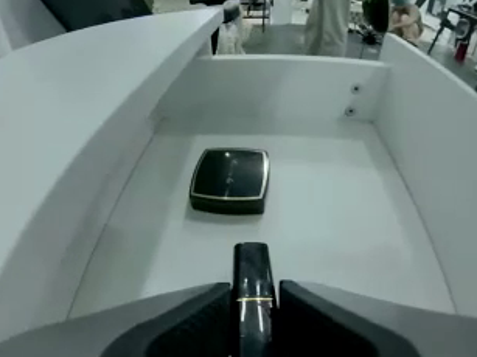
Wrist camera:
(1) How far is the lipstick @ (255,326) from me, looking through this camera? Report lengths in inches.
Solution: 3.9 in
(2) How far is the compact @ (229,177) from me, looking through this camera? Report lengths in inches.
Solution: 7.7 in
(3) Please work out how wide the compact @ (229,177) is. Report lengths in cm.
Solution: 6.5 cm
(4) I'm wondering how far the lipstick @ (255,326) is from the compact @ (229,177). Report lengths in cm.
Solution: 12.2 cm
